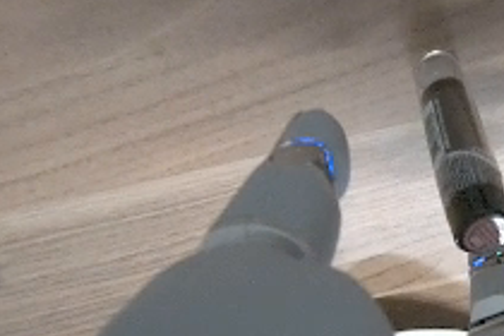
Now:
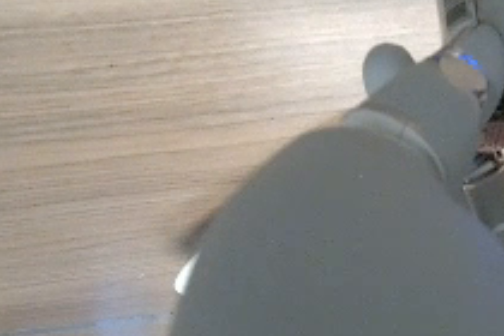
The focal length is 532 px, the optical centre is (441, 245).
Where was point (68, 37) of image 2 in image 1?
[113, 230]
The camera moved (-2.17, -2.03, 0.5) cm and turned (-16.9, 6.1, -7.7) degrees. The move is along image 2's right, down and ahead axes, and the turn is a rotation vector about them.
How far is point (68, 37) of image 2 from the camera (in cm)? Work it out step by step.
In image 1: (113, 230)
Lens distortion: small, but non-square pixels can throw off triangulation
Depth ≈ 19.2 cm
